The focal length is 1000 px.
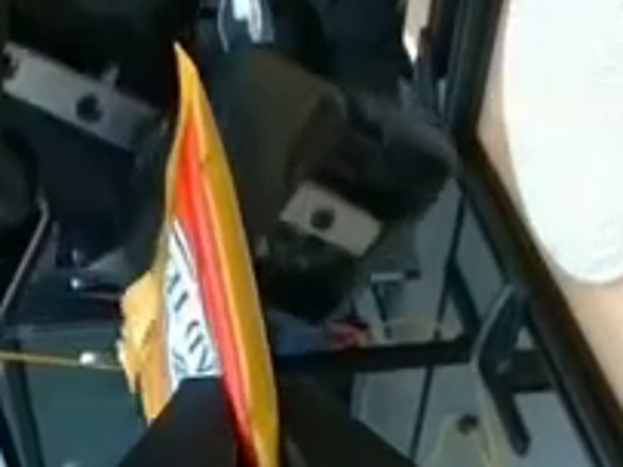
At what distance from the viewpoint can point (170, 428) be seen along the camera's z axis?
8.5 cm

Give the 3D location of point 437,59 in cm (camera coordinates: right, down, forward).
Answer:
(8.4, -12.0, 71.4)

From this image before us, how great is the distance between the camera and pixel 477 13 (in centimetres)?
64.9

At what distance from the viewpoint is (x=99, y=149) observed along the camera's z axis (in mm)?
207

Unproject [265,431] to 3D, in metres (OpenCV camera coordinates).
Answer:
(-0.004, 0.018, 0.089)

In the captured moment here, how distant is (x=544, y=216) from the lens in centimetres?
58.4

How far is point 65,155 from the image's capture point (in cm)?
20.6

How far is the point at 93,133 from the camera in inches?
8.09

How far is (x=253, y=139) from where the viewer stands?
0.18m

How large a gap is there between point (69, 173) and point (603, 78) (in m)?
0.36

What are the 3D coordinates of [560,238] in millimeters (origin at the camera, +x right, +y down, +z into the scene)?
(132, 3, 569)

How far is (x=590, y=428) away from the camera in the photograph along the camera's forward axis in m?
0.53

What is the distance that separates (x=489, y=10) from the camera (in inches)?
25.41
